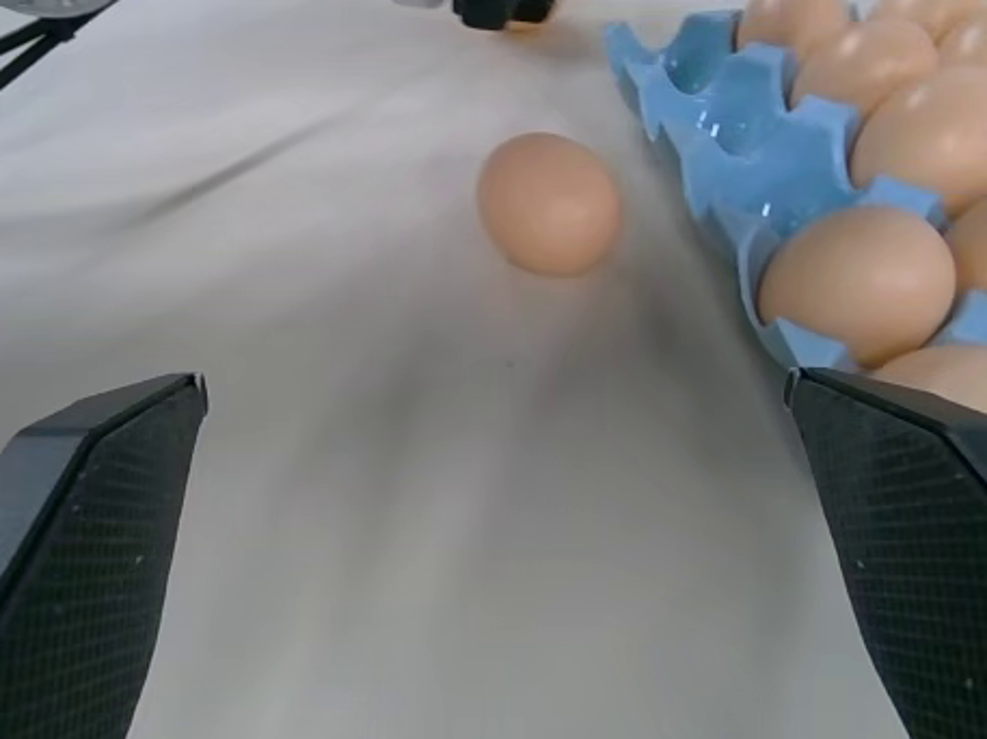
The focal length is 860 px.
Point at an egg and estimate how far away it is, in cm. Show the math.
Location: (864, 277)
Edges: (785, 245), (945, 315)
Size in pixels = √((945 − 785)² + (315 − 245)²) = 175 px
True size ≈ 3.9 cm
Distance from the camera = focal length × true size / size in pixels = 860 × 3.9 / 175 = 19.2 cm
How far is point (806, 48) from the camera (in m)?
0.299
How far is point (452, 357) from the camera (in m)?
0.249
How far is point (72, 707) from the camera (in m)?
0.067
